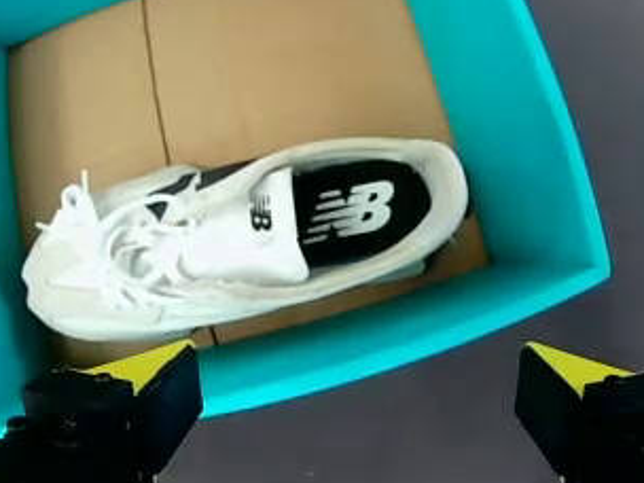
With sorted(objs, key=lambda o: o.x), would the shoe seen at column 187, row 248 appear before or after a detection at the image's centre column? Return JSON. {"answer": "before"}
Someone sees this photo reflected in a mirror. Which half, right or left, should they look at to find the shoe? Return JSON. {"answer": "right"}
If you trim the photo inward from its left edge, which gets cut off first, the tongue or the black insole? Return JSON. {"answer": "the tongue"}
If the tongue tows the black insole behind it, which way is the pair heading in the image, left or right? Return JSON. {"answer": "left"}
